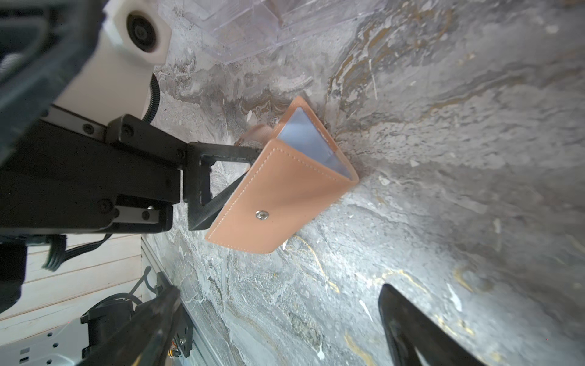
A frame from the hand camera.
The distance between the lens and the spot at pixel column 394, row 52 is 126 millimetres.
The spot at pixel column 131, row 322 and the spot at pixel column 246, row 50 are 242 millimetres apart.
The distance of the spot at pixel column 200, row 64 from the spot at pixel column 282, row 177 is about 285 millimetres.
As for the spot at pixel column 297, row 298 and the spot at pixel column 200, row 64, the farther away is the spot at pixel column 200, row 64.
Measured from the camera, the closer of the spot at pixel column 131, row 322 and the spot at pixel column 442, row 290 is the spot at pixel column 131, row 322.
Taking depth into account, the spot at pixel column 442, row 290 and the spot at pixel column 297, row 298 are 116 millimetres apart.
Checking the spot at pixel column 246, row 50 against the spot at pixel column 282, row 177, the farther from the camera turns out to be the spot at pixel column 246, row 50.
